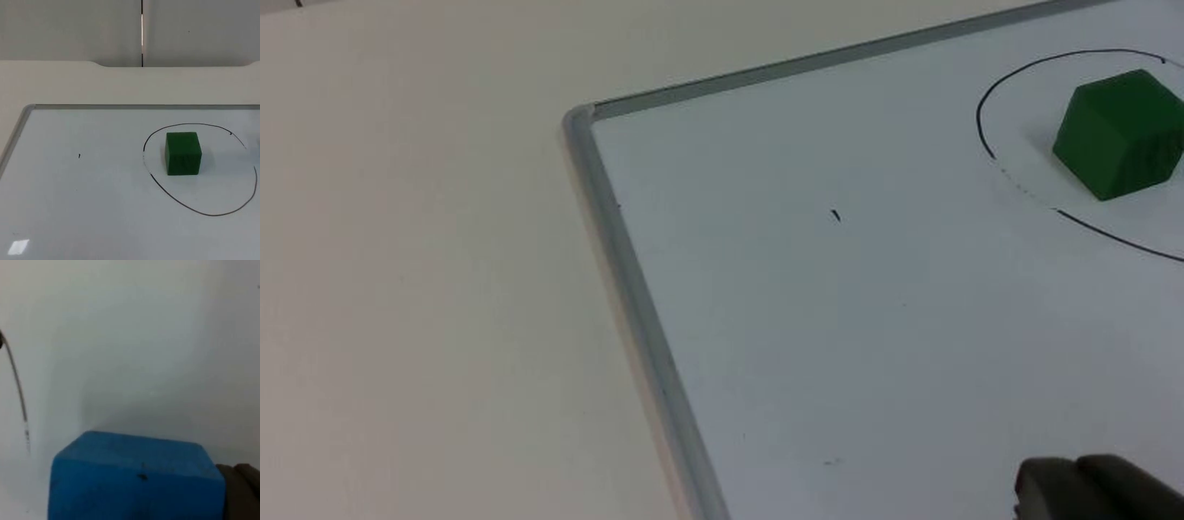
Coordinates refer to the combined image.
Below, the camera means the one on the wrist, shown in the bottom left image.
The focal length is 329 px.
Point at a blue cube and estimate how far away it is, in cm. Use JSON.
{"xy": [135, 479], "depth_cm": 9.6}
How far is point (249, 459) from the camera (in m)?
0.14
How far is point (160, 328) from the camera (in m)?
0.14
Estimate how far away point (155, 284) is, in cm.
14.2
